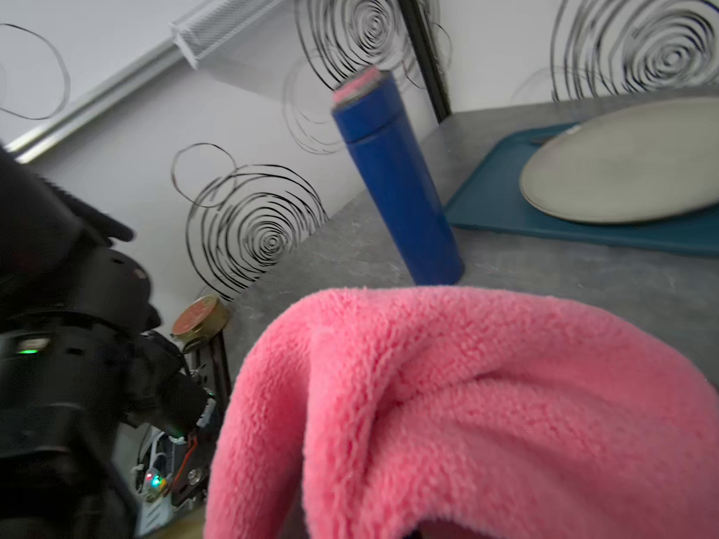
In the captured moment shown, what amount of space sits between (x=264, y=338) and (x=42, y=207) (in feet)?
0.43

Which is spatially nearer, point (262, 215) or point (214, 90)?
point (214, 90)

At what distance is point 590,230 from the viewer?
1.026 ft

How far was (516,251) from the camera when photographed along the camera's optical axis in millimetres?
352

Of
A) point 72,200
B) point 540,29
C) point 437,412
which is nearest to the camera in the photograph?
point 437,412

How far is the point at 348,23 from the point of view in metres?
0.65

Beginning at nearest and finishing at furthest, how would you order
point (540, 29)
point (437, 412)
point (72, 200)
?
point (437, 412) < point (72, 200) < point (540, 29)

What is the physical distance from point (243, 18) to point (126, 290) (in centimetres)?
54.7

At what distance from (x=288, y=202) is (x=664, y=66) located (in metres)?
0.66

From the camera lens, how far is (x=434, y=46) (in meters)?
0.72

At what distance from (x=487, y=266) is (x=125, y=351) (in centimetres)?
34.3

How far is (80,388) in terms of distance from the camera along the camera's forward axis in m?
0.12

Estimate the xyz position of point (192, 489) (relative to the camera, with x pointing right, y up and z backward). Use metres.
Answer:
(-0.185, -0.226, -0.326)

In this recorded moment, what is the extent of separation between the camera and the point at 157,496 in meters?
0.34

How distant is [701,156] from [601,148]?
3.56 inches

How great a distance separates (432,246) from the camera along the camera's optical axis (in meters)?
0.33

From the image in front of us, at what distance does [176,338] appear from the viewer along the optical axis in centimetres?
54.0

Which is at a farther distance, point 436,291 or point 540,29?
point 540,29

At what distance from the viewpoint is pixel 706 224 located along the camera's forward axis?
26.3cm

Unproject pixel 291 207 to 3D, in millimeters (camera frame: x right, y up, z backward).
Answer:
(-161, 136, -702)

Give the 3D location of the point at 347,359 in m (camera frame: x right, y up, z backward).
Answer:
(-0.003, -0.017, -0.061)

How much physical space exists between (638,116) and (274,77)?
59.5cm

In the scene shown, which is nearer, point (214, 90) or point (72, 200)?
point (72, 200)
